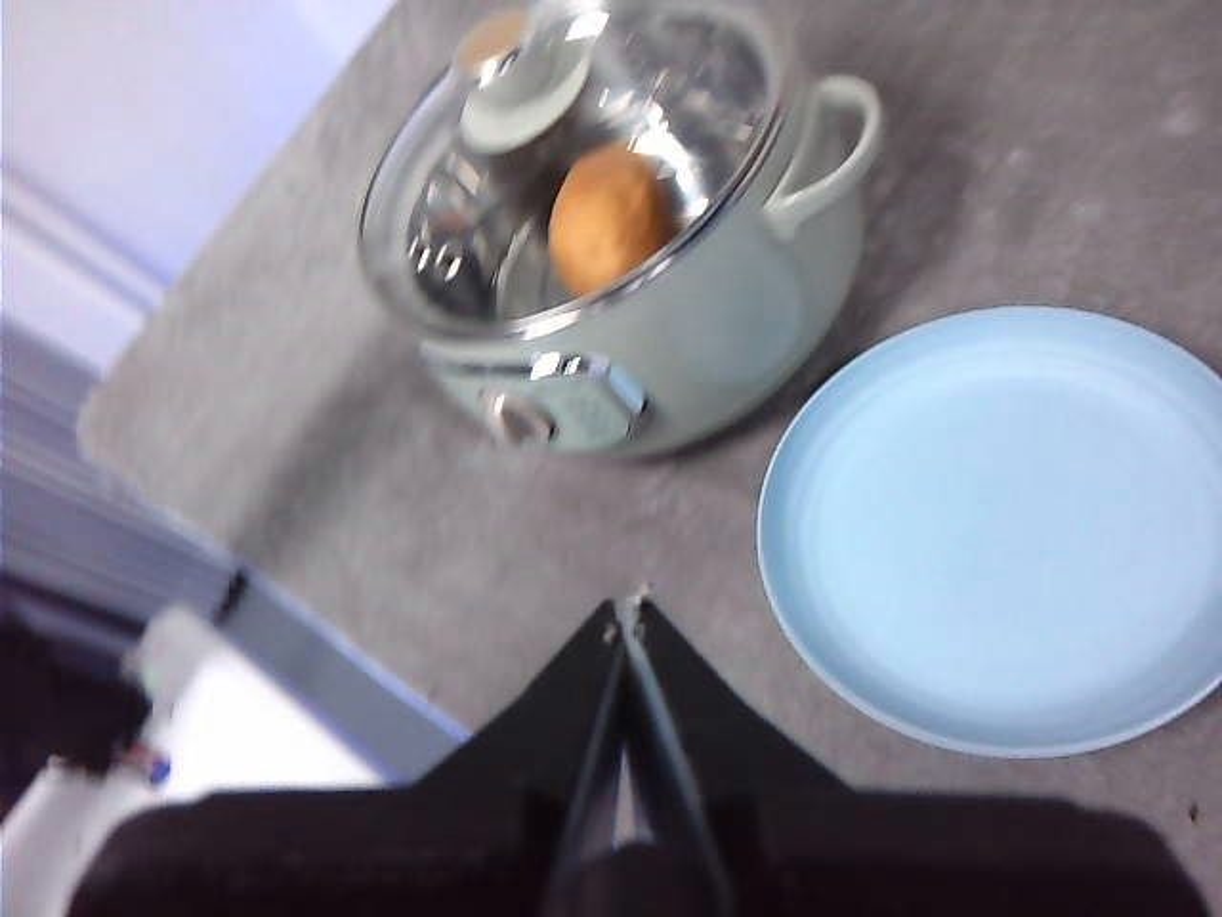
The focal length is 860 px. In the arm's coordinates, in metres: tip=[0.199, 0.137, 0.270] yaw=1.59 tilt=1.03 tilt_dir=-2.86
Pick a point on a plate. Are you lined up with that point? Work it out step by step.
Plate: at (1003, 524)
Going straight down, the gripper lands at: (890, 878)
Gap right in the image ~ 0.072 m
Gap up in the image ~ 0.133 m
Image right, in the arm's axes = (cos(yaw), sin(yaw)) = (cos(1.59), sin(1.59)) = (-0.019, 1.000)
Image up, in the arm's axes = (-sin(yaw), cos(yaw)) = (-1.000, -0.019)
Move = gap right * image right + gap up * image up = 0.072 * (-0.019, 1.000) + 0.133 * (-1.000, -0.019) = (-0.134, 0.069) m
Target = tip + move = (0.199, 0.137) + (-0.134, 0.069) = (0.065, 0.206) m
Distance to move = sqrt((-0.134)**2 + 0.069**2) = 0.151 m
Lined up (within 0.02 m)? 0.151 >= 0.02, so no
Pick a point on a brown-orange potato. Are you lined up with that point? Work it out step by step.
Brown-orange potato: at (608, 214)
Going straight down, the gripper lands at: (890, 878)
Gap right in the image ~ -0.074 m
Gap up in the image ~ 0.293 m
Image right, in the arm's axes = (cos(yaw), sin(yaw)) = (cos(1.59), sin(1.59)) = (-0.019, 1.000)
Image up, in the arm's axes = (-sin(yaw), cos(yaw)) = (-1.000, -0.019)
Move = gap right * image right + gap up * image up = -0.074 * (-0.019, 1.000) + 0.293 * (-1.000, -0.019) = (-0.292, -0.080) m
Target = tip + move = (0.199, 0.137) + (-0.292, -0.080) = (-0.093, 0.057) m
Distance to move = sqrt((-0.292)**2 + (-0.080)**2) = 0.303 m
Lined up (within 0.02 m)? 0.303 >= 0.02, so no
